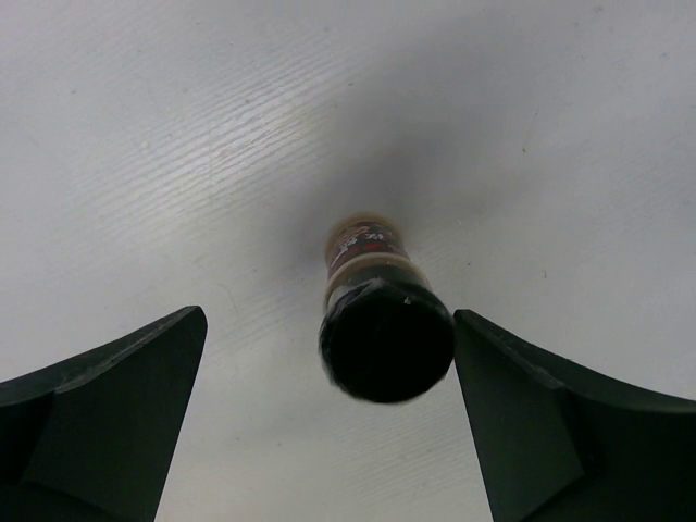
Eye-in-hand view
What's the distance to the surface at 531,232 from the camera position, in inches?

Its depth is about 8.6 inches.

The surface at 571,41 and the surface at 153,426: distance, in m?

About 0.225 metres apart.

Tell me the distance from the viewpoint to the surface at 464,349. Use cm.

13.4 centimetres, roughly.

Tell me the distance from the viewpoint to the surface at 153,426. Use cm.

It's 11.0 centimetres away.

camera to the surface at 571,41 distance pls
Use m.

Estimated at 0.190 metres.

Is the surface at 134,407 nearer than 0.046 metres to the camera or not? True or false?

false

